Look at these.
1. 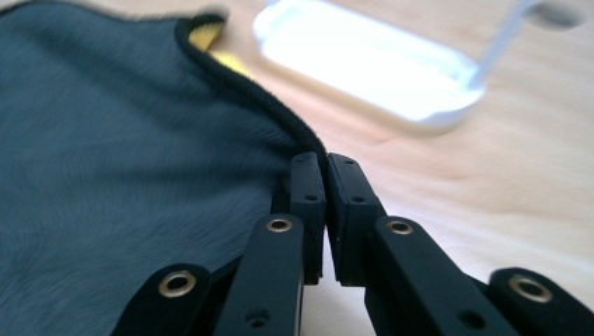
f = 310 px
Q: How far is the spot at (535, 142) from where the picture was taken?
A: 20.7 cm.
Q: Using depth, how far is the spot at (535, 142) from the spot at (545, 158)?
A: 1.4 cm.
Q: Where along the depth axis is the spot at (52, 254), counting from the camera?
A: 15.0 cm.
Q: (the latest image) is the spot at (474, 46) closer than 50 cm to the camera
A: Yes.
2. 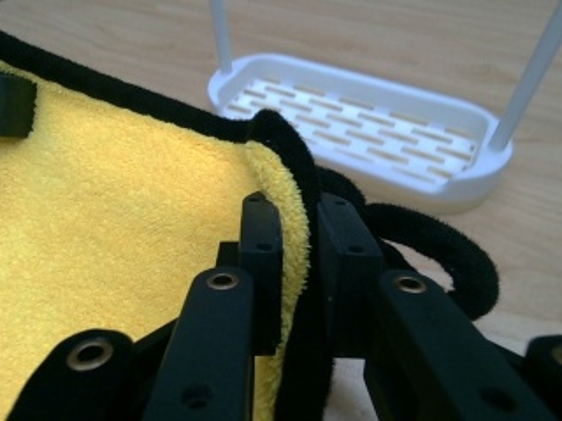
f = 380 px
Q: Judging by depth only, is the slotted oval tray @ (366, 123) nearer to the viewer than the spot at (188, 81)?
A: Yes.
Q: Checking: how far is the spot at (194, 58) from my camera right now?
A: 30.2 cm.
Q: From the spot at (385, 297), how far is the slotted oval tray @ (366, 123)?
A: 16.8 cm.
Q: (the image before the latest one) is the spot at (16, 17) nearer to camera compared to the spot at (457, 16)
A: Yes.
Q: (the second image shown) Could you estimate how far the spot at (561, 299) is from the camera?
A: 16.2 cm.
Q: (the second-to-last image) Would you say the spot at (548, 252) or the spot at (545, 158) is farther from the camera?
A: The spot at (545, 158).
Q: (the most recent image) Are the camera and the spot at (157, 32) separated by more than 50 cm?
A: No.
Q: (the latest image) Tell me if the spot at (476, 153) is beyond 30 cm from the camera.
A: No.
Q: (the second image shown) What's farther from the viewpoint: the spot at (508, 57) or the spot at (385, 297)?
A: The spot at (508, 57).
